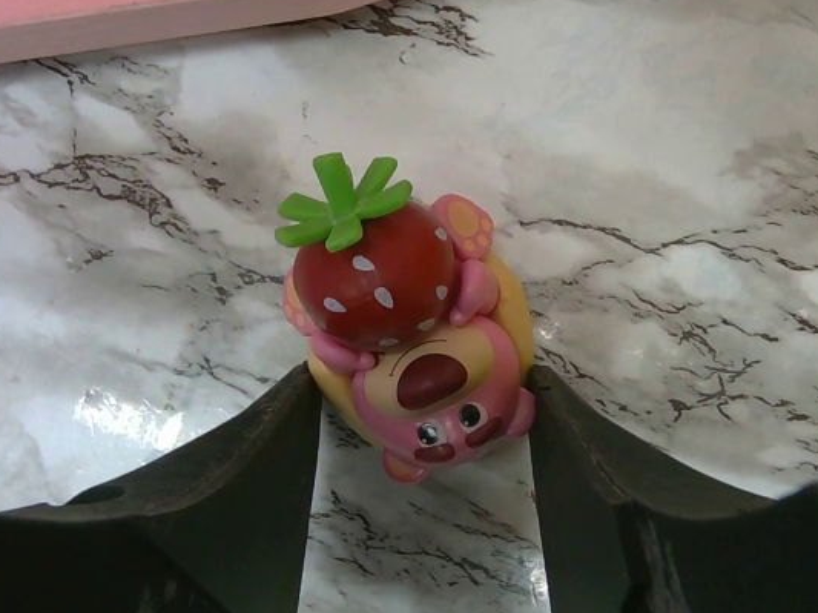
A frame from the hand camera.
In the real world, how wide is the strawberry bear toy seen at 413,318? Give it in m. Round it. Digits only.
0.05
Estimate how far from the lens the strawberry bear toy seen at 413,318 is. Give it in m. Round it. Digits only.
0.12
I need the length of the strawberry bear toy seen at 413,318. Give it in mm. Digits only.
68
